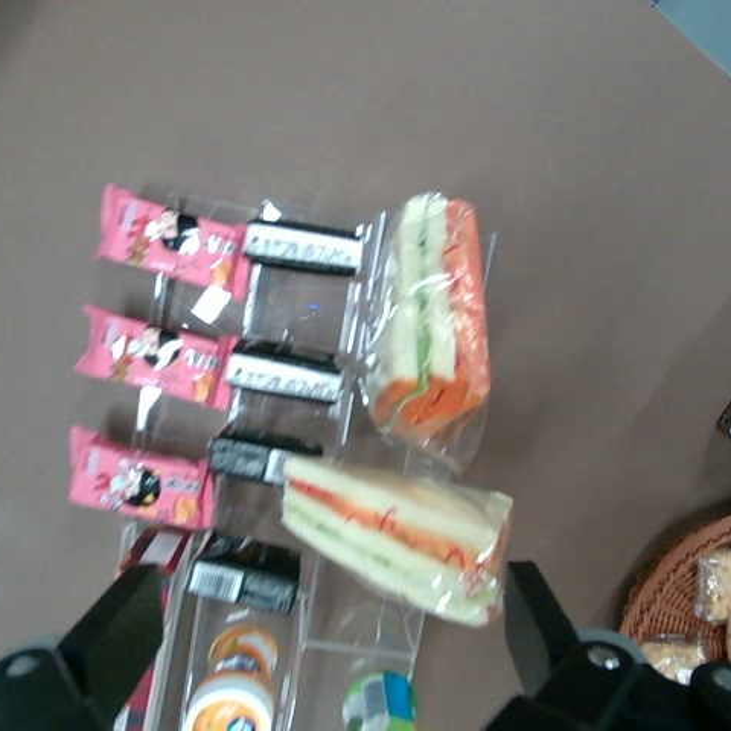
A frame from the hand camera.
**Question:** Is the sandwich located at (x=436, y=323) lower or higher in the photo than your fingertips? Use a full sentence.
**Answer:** The sandwich located at (x=436, y=323) is higher in the photo.

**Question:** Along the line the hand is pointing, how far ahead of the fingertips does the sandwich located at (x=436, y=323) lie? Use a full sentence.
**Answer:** Along the tool axis, the sandwich located at (x=436, y=323) sits beyond the tool tip by 0.145 m.

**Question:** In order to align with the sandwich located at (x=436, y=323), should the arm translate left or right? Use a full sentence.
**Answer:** With the gripper as reference, the sandwich located at (x=436, y=323) sits to the right.

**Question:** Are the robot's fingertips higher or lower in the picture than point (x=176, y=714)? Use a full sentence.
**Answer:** The robot's fingertips are higher in the picture.

